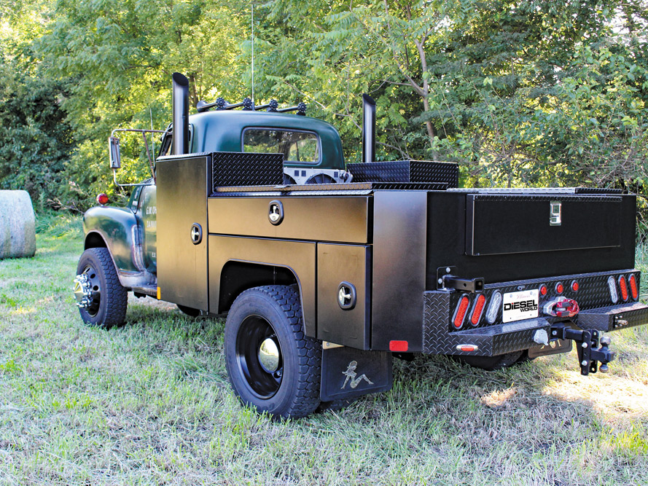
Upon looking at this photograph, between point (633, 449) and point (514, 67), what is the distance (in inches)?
324

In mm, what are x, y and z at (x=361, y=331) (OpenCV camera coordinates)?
(178, 423, 2981)

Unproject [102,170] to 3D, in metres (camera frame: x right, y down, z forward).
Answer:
(-5.79, -1.90, 16.12)

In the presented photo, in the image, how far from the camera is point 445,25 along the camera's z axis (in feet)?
33.9

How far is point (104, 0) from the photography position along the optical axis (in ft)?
44.8

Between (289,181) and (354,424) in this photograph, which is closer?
(354,424)

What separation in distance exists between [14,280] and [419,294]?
724cm

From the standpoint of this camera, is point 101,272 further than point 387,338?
Yes

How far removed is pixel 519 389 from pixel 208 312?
216 centimetres

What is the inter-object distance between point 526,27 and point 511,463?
9.20 m

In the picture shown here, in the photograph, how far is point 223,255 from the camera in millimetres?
3930

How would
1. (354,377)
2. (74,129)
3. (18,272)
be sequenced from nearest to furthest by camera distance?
(354,377), (18,272), (74,129)

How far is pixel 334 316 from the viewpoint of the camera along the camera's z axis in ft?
10.3

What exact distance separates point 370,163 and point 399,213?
83.4 inches

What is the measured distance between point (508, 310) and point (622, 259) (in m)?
1.15

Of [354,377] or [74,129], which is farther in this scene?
[74,129]

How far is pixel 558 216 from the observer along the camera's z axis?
11.0 ft

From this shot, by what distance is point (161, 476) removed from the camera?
2.92 metres

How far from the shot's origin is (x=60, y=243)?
45.9 feet

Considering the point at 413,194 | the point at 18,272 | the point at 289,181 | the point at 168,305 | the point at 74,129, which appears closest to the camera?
the point at 413,194

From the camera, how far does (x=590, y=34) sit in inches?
402

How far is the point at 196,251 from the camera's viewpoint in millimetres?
4195

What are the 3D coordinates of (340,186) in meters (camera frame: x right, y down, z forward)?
(0.08, -0.28, 3.16)
